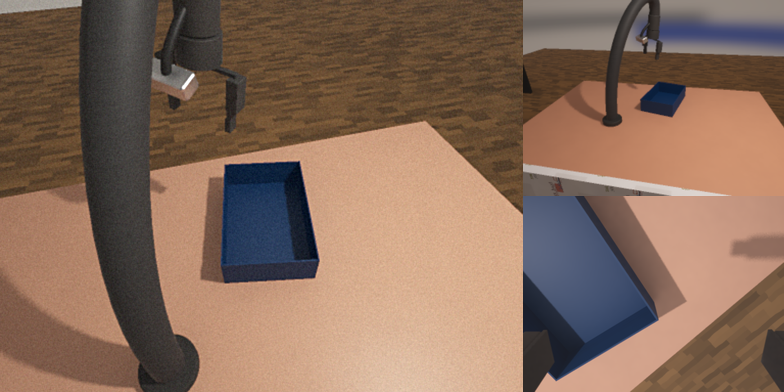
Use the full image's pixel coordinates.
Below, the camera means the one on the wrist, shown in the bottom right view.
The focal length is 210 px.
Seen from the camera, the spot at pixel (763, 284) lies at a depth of 1.244 m.
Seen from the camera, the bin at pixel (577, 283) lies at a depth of 0.321 m.
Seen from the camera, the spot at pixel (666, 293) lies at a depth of 0.342 m.
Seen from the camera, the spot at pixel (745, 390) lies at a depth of 1.490 m.
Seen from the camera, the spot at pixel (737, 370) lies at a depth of 1.429 m.
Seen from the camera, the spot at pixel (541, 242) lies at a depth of 0.298 m.
